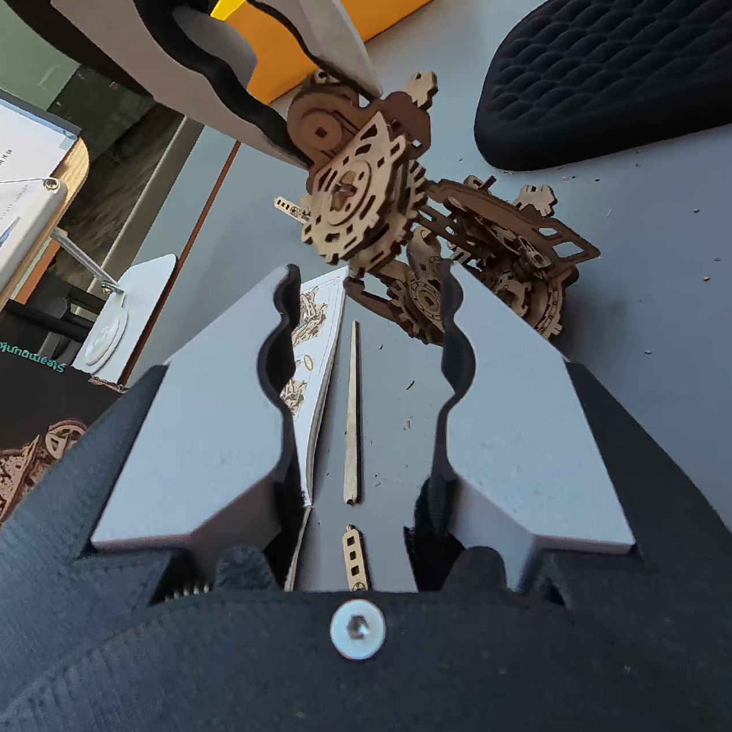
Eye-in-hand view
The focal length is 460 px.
Which is nearest the camera out of the surface at (293, 571) and the surface at (713, 472)? surface at (713, 472)
Who is nearer to the camera, the surface at (536, 234) or the surface at (588, 63)? surface at (536, 234)
Out of the surface at (466, 281) and the surface at (223, 4), which one is the farther away? surface at (223, 4)
Find the depth of the surface at (622, 412). Give it in millimeters. Digits only. 83
how far apart the surface at (293, 571) and the surface at (622, 412)
Give it in millimeters. Digits only. 192
